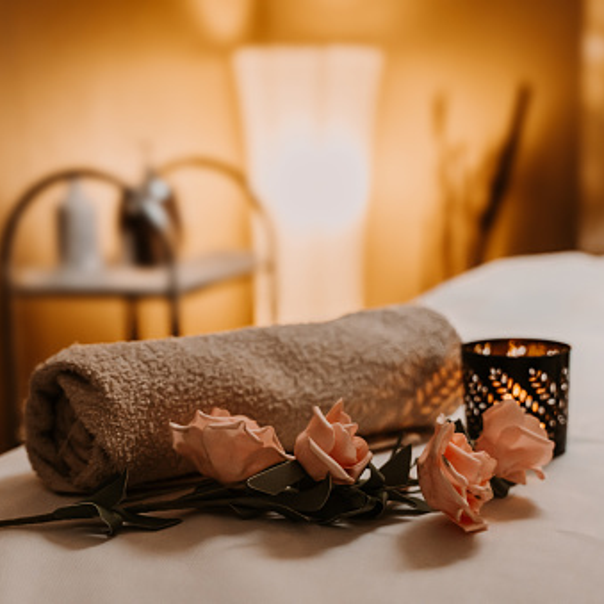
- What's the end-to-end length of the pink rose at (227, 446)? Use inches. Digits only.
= 3.2
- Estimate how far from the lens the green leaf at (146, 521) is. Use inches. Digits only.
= 37.0
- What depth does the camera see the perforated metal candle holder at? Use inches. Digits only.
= 42.2
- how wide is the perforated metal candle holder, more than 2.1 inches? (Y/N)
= Y
